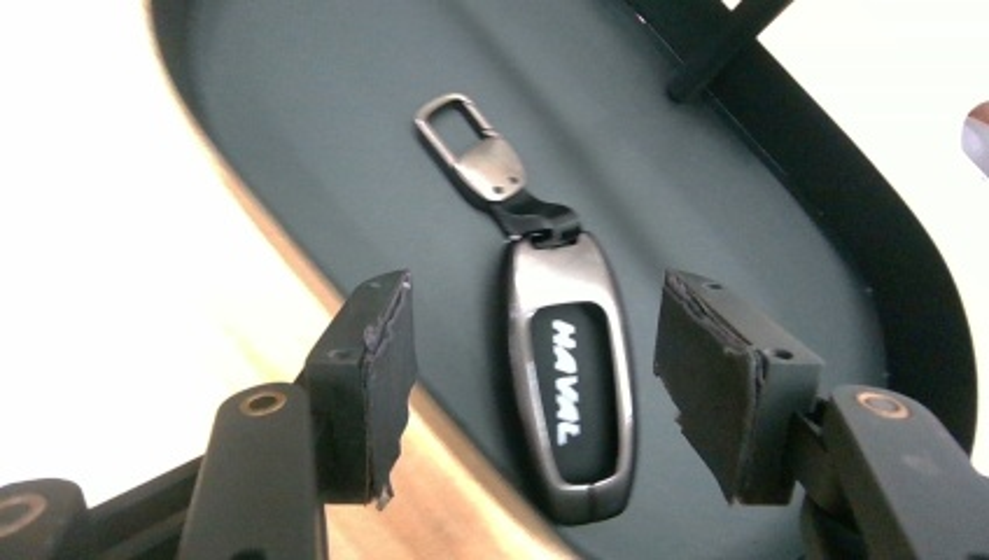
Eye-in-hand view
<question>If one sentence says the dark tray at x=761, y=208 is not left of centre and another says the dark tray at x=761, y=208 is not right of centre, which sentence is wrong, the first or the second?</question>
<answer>the second</answer>
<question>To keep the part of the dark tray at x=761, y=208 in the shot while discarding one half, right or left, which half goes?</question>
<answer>left</answer>
